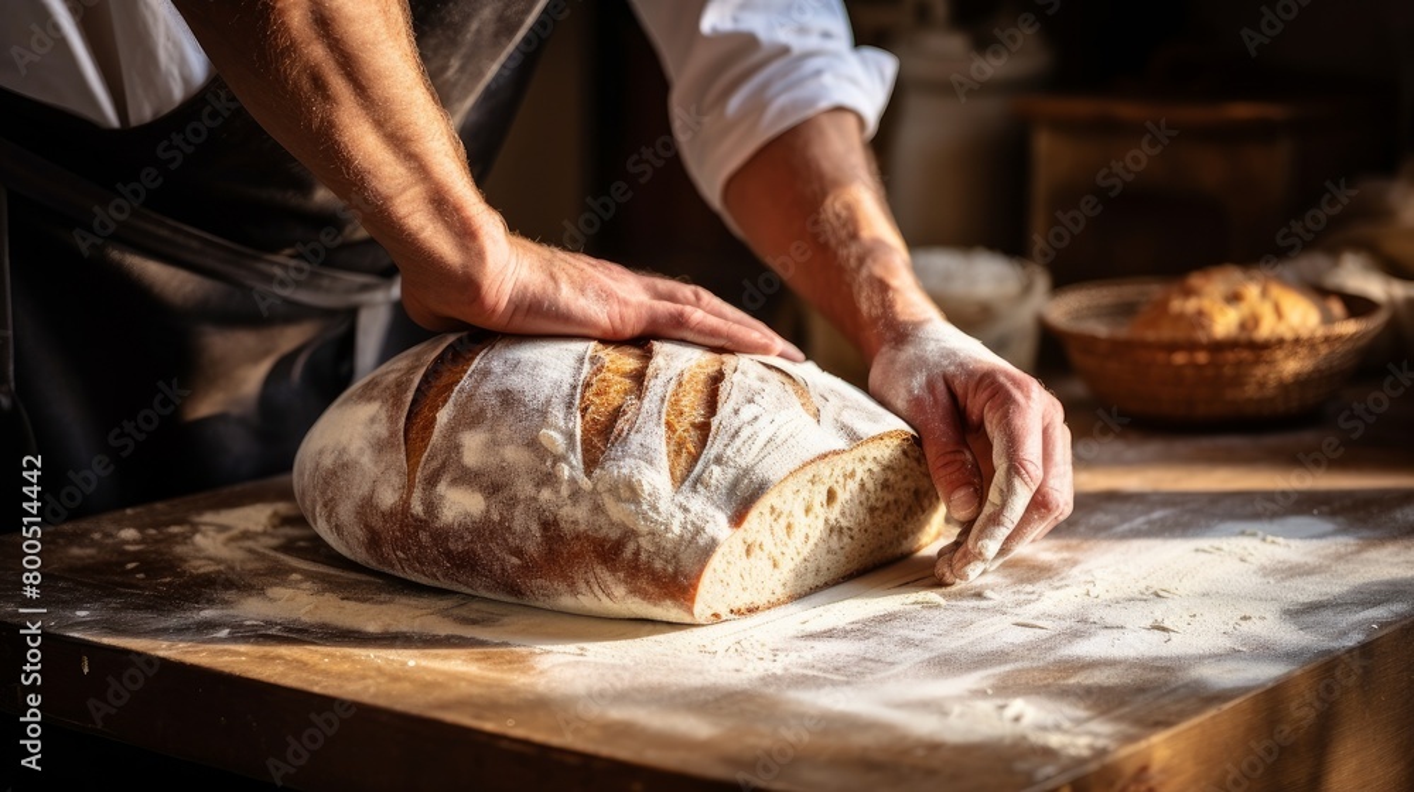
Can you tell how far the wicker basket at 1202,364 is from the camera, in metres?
It's roughly 1.56 meters from the lens.
